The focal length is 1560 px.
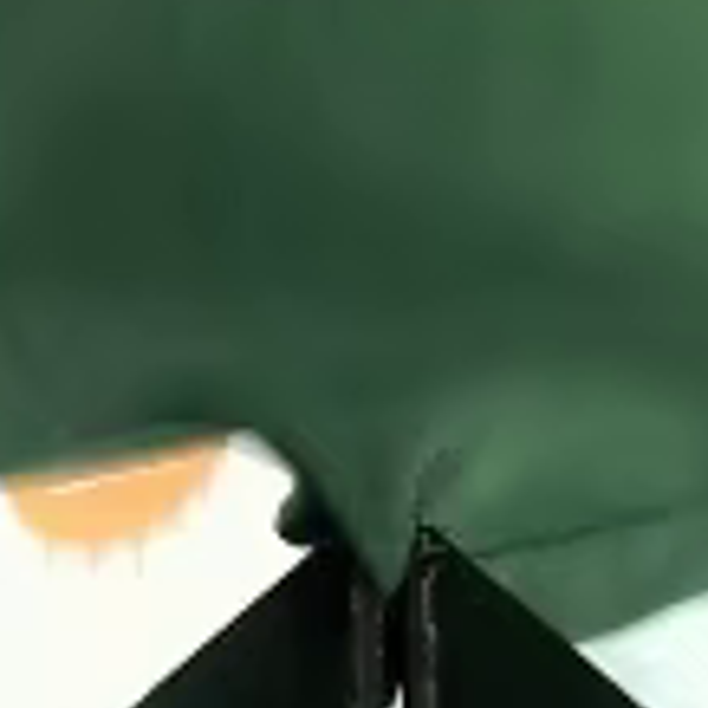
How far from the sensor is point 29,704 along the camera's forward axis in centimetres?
25.2

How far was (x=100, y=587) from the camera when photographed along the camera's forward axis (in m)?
0.251

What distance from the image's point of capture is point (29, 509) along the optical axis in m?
0.236

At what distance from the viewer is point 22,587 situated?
0.242 metres

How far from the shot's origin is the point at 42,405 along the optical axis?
0.232 meters

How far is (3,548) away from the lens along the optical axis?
23.7cm
